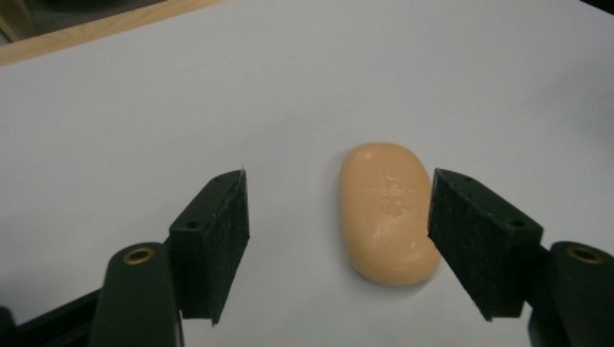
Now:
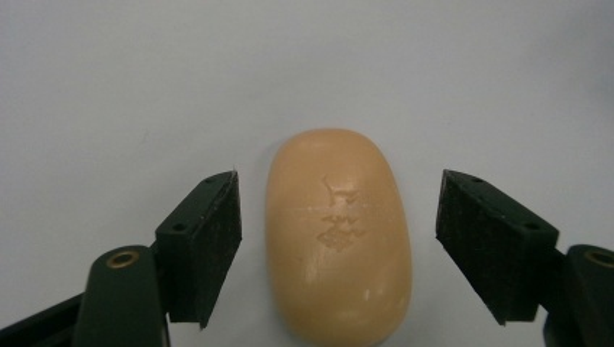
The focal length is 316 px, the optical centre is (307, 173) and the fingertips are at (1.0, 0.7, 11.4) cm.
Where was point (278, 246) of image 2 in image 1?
[351, 213]
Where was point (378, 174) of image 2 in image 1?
[418, 172]
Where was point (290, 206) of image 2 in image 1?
[359, 188]
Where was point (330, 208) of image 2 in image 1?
[387, 191]
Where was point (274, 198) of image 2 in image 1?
[346, 183]
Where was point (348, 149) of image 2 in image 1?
[397, 155]
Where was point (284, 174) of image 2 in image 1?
[353, 168]
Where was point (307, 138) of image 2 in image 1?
[367, 147]
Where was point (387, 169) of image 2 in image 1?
[423, 170]
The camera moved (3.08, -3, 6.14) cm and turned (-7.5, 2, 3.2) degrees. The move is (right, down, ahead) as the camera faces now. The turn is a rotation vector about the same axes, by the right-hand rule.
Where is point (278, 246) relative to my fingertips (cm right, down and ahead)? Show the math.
Same point in image 1: (351, 213)
Lens distortion: small
With the camera's turn undone = (351, 213) rotated by (7.5, -2, -3.2) degrees = (340, 169)
Shift in y = 169 − 246 = -77 px
Pixels from centre = 169 − 173 = -4 px
Depth = (focal length × move down − pixels from centre × move ahead) ÷ shift = (316 × (-3) − (-4) × 6.14) ÷ (-77) = (-948 − (-24.56)) ÷ (-77) = -923.44 ÷ (-77) = 12.0 cm
Right of the camera = (x − centre x) × depth ÷ focal length = (278 − 307) × 12.0 ÷ 316 = -1.1 cm
Down from the camera = (y − centre y) × depth ÷ focal length = (246 − 173) × 12.0 ÷ 316 = 2.8 cm
Offset = (right, down, depth) − fingertips = (-1.1, 2.8, 12.0) − (1.0, 0.7, 11.4) = (-2.1, 2.1, 0.6) cm
Between the fingers? no
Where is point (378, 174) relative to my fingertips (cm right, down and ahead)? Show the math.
Same point in image 1: (418, 172)
Lens distortion: small
With the camera's turn undone = (418, 172) rotated by (7.5, -2, -3.2) degrees = (405, 125)
Shift in y = 125 − 174 = -49 px
Pixels from centre = 125 − 173 = -48 px
Depth = (focal length × move down − pixels from centre × move ahead) ÷ shift = (316 × (-3) − (-48) × 6.14) ÷ (-49) = (-948 − (-294.72)) ÷ (-49) = -653.28 ÷ (-49) = 13.3 cm
Right of the camera = (x − centre x) × depth ÷ focal length = (378 − 307) × 13.3 ÷ 316 = 3.0 cm
Down from the camera = (y − centre y) × depth ÷ focal length = (174 − 173) × 13.3 ÷ 316 = 0.0 cm
Offset = (right, down, depth) − fingertips = (3.0, 0.0, 13.3) − (1.0, 0.7, 11.4) = (2.0, -0.7, 1.9) cm
Between the fingers? no
